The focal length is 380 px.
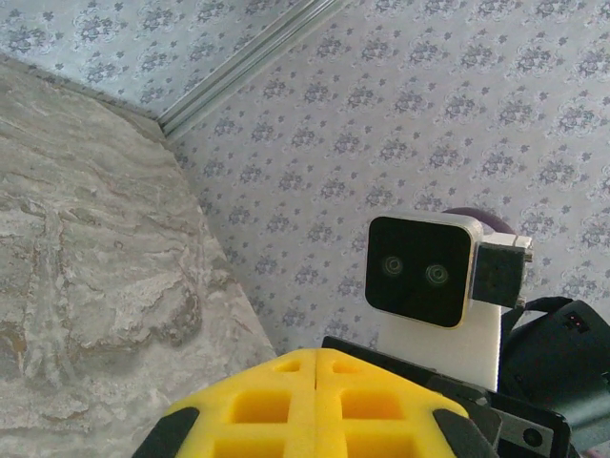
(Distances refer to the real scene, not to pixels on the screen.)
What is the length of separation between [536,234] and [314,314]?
0.409m

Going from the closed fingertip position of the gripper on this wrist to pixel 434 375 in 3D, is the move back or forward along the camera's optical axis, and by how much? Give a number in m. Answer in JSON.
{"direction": "forward", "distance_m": 0.057}

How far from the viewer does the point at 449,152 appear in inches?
25.28

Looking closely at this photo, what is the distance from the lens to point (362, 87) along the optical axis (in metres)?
0.685

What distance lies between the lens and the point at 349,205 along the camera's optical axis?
27.42 inches

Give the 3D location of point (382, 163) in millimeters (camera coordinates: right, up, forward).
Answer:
(132, 119, 677)

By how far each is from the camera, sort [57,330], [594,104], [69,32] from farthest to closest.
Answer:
1. [594,104]
2. [69,32]
3. [57,330]

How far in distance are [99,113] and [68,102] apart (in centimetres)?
5.6

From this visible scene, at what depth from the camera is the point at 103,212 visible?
1.606 ft

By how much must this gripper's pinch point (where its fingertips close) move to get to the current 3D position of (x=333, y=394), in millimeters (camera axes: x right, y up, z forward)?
(3, 5, -25)

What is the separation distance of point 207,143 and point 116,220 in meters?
0.334

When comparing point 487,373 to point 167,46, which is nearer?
point 487,373

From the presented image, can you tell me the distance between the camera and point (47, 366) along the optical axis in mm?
331

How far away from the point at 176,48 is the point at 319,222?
1.294ft

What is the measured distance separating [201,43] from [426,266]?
65.7cm

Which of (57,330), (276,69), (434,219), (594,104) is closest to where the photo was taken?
(434,219)

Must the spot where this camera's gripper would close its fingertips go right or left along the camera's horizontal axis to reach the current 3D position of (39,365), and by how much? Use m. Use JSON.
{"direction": "left", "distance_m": 0.240}

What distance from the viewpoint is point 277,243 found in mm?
741

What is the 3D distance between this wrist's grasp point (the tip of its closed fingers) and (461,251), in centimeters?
7.7

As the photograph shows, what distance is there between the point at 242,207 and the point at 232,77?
10.16 inches

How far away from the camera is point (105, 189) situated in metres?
0.514

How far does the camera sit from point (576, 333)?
18.9cm

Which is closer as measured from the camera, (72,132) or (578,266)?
(72,132)

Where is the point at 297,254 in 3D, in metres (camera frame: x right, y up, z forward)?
(-0.023, -0.048, 0.728)

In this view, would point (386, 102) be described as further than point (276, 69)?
No

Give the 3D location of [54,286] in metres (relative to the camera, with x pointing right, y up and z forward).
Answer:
(-0.260, -0.058, 0.377)

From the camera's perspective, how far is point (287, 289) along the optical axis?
0.735 meters
